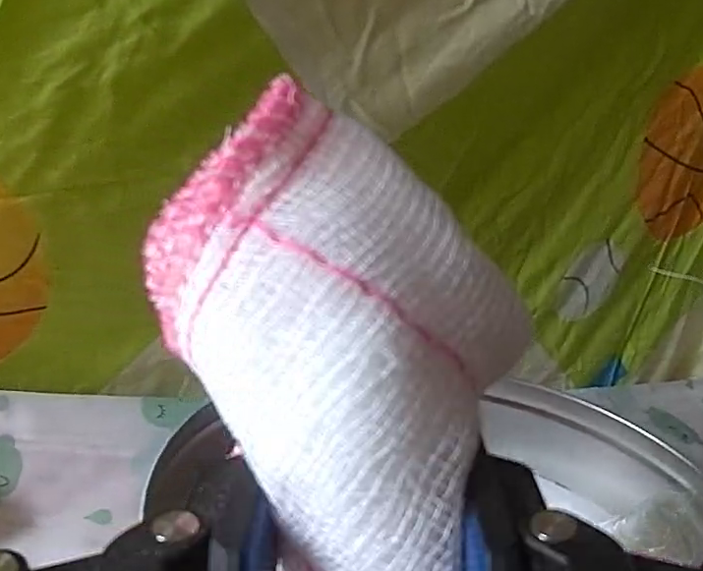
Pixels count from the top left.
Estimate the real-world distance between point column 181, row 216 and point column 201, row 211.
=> ~0.5 centimetres
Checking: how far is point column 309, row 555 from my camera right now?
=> ~8.8 centimetres
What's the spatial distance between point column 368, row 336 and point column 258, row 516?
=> ~3.2 centimetres
